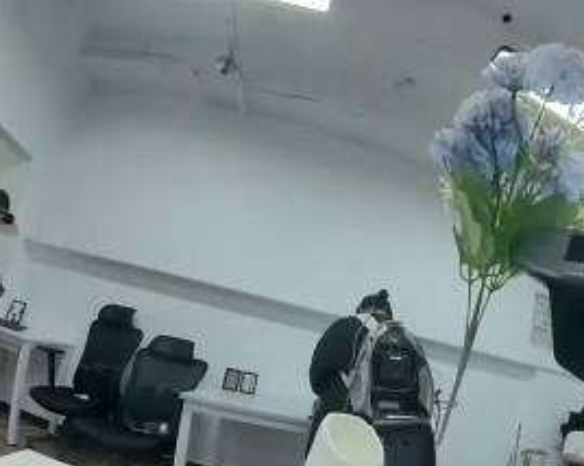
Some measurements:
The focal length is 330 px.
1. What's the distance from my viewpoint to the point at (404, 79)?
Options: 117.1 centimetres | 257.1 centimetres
257.1 centimetres
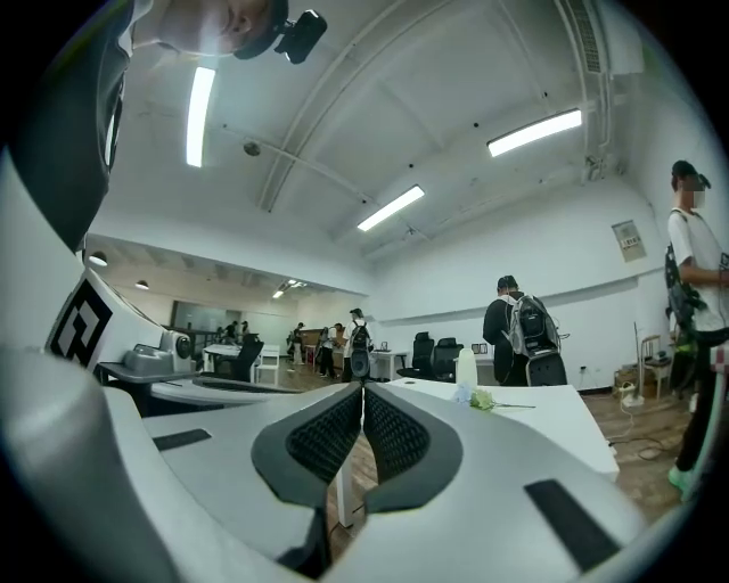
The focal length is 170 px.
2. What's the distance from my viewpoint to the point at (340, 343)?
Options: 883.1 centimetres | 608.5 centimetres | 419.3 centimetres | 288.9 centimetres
419.3 centimetres
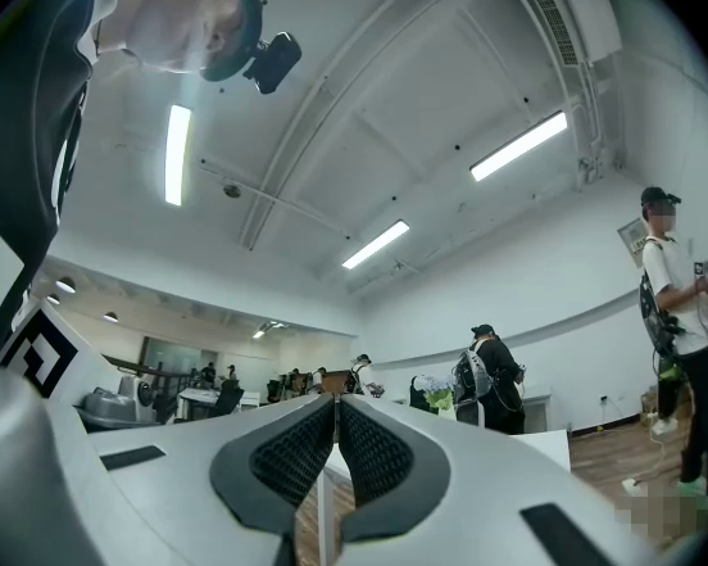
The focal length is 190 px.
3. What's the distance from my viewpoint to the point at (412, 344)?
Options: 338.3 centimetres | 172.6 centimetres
338.3 centimetres
